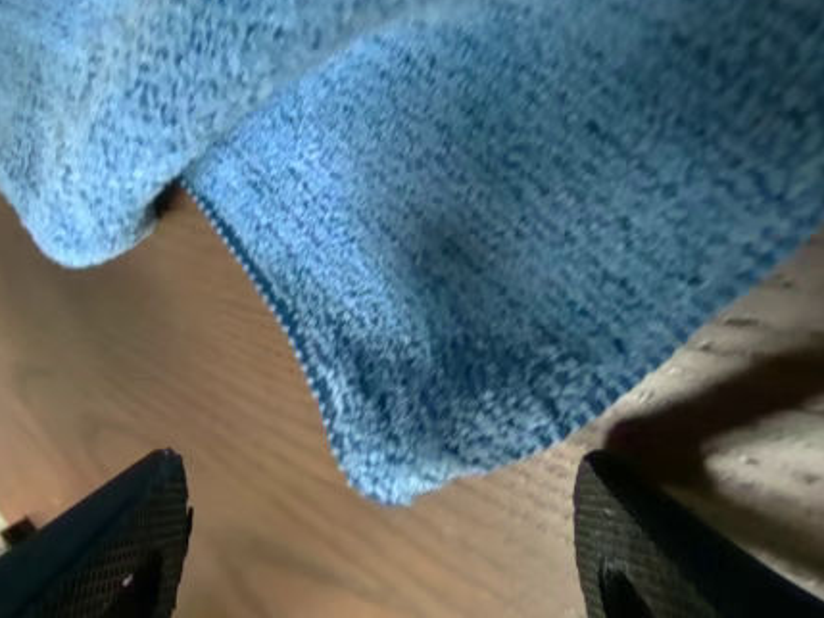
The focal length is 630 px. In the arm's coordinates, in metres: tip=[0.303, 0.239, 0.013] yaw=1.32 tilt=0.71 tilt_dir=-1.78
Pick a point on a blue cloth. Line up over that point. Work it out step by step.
Blue cloth: at (509, 131)
Spot straight below the gripper: (398, 476)
Error right in the image ~ 0.004 m
Error up in the image ~ 0.053 m
Image right, in the arm's axes = (cos(yaw), sin(yaw)) = (cos(1.32), sin(1.32)) = (0.248, 0.969)
Image up, in the arm's axes = (-sin(yaw), cos(yaw)) = (-0.969, 0.248)
Move = error right * image right + error up * image up = 0.004 * (0.248, 0.969) + 0.053 * (-0.969, 0.248) = (-0.050, 0.017) m
New position = tip + move = (0.303, 0.239) + (-0.050, 0.017) = (0.253, 0.256) m
Length of the move = sqrt((-0.050)**2 + 0.017**2) = 0.053 m
Already lined up (within 0.02 m)? 0.053 >= 0.02, so no
